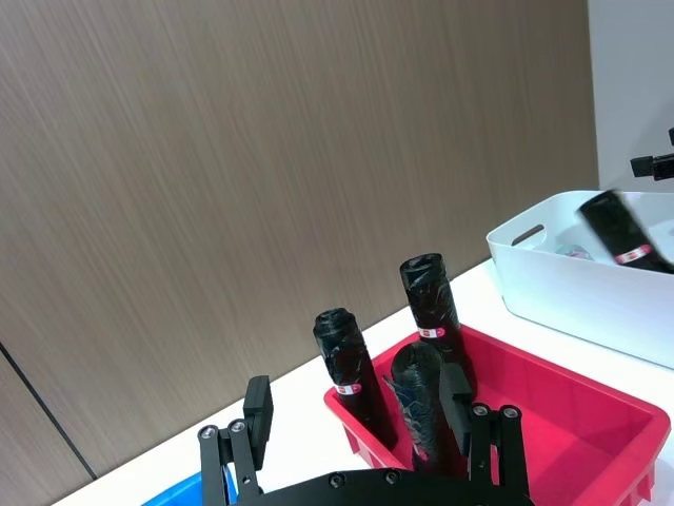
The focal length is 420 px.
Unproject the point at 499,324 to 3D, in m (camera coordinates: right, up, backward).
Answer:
(0.223, -0.107, -0.572)

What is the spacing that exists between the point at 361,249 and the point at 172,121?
0.312m

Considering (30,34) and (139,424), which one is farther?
(139,424)

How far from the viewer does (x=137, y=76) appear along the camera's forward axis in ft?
1.507

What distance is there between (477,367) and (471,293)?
223mm

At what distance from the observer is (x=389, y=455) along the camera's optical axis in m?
0.340

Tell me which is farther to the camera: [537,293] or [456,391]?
[537,293]

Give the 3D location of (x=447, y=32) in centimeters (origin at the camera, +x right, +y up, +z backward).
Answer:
(16.5, 32.5, -62.3)

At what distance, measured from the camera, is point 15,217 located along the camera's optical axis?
1.421 feet

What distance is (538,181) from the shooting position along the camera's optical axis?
0.778 m

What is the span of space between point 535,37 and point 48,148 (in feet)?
2.438

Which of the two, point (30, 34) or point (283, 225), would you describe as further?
point (283, 225)

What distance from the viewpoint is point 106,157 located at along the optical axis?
0.461 m

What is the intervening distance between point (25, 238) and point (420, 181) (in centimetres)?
52.1

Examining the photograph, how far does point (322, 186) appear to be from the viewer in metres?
0.583

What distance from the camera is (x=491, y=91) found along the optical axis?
684mm

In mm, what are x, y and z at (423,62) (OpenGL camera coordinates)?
(128, 275, -617)

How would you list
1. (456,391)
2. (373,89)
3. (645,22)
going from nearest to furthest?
(456,391) < (373,89) < (645,22)

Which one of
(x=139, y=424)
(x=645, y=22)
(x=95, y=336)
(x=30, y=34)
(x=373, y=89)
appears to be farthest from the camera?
(x=645, y=22)

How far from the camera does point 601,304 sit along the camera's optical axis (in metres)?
0.441

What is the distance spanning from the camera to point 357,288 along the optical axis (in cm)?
64.0

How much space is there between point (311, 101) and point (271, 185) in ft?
0.405

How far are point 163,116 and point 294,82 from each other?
0.553 ft
